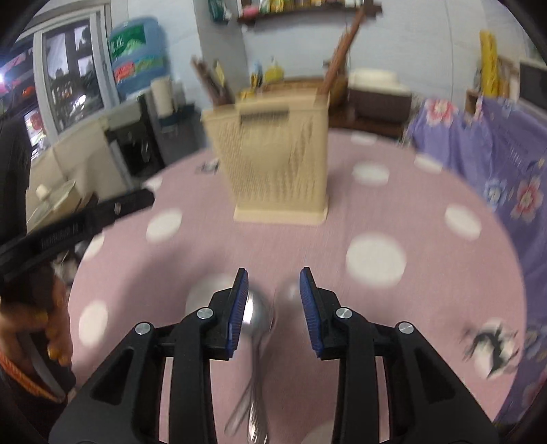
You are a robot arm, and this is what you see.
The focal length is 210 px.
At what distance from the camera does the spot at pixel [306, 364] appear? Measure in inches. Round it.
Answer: 6 inches
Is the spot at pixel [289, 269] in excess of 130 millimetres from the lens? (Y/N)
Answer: Y
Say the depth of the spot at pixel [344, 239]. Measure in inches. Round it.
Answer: 10 inches
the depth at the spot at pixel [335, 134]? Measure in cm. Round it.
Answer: 53 centimetres
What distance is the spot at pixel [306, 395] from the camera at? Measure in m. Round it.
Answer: 0.12 metres
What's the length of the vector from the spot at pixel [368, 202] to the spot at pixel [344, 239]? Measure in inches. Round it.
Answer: 4 inches
